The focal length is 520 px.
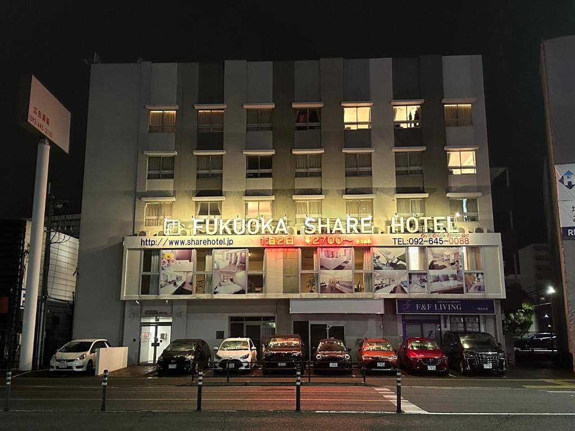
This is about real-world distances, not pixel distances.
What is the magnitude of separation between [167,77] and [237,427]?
2830 cm

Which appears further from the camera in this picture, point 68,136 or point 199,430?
point 68,136

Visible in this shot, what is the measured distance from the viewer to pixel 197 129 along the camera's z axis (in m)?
34.2

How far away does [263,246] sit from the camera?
100 ft

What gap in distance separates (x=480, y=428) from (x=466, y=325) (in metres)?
21.3

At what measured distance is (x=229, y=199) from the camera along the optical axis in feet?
108

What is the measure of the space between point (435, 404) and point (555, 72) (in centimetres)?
2396

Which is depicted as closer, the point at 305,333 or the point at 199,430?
the point at 199,430

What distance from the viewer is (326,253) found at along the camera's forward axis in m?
31.0

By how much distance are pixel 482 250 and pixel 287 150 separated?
13.6 metres

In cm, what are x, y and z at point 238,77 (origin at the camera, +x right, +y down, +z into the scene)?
(-328, -923, 3438)

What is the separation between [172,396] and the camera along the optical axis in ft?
52.7

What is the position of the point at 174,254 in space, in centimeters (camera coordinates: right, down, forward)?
(-682, 237, 3125)

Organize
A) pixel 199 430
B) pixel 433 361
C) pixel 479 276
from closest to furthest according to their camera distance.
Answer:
1. pixel 199 430
2. pixel 433 361
3. pixel 479 276

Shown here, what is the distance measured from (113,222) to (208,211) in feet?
19.9

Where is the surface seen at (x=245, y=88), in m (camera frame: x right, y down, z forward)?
(-2.82, -8.46, 34.28)

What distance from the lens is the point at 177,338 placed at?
3098 centimetres

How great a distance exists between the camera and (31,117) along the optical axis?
27.0m

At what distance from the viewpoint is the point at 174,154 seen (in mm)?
33531

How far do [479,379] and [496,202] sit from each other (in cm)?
1940

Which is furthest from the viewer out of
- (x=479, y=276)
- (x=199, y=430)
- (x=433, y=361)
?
(x=479, y=276)

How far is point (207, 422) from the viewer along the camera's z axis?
11352mm

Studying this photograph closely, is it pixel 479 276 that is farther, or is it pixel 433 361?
pixel 479 276
